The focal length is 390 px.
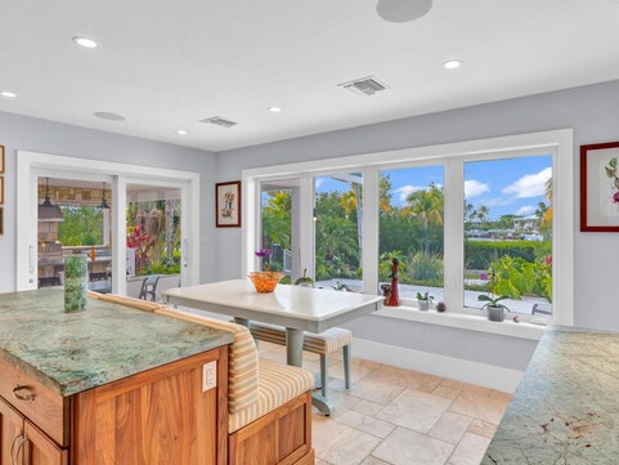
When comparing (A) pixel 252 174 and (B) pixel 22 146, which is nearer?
(B) pixel 22 146

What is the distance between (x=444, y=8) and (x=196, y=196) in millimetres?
3962

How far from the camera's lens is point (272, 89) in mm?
2899

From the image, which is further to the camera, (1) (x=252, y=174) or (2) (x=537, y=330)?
(1) (x=252, y=174)

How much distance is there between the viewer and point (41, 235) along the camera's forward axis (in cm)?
392

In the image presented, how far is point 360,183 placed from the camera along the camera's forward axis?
13.4 ft

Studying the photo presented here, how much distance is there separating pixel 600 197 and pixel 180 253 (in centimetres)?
449

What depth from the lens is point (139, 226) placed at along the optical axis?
4790 mm

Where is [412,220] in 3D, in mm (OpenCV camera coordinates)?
(996, -113, 3699)

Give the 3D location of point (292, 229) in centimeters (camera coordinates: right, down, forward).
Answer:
(-19, -3, 472)

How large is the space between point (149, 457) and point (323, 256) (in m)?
3.16

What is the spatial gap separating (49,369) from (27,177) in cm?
308

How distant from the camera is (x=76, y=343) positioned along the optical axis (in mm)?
1508

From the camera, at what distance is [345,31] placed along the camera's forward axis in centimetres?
202

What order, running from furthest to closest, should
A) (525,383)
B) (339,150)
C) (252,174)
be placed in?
(252,174), (339,150), (525,383)

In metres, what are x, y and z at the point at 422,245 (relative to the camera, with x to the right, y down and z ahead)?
(1.08, 0.12, 3.64)

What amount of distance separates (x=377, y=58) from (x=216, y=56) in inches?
38.0

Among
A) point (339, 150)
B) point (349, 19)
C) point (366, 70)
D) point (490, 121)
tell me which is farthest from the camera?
point (339, 150)

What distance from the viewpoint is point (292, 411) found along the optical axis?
206cm

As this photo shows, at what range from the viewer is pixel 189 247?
514 cm

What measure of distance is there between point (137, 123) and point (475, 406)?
387cm

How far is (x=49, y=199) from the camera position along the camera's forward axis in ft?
13.1

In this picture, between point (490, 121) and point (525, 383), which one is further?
point (490, 121)
